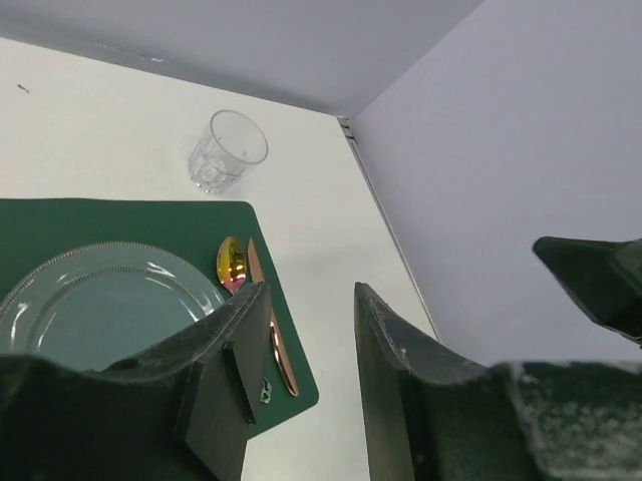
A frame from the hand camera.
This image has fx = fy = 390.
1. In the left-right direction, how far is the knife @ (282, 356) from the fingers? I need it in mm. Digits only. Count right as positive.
-51
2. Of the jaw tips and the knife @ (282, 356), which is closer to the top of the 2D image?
the jaw tips
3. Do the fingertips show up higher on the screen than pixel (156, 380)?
yes
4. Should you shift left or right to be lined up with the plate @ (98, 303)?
left
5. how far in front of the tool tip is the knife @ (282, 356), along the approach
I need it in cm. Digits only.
12.0
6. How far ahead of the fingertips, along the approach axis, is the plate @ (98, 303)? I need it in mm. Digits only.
111
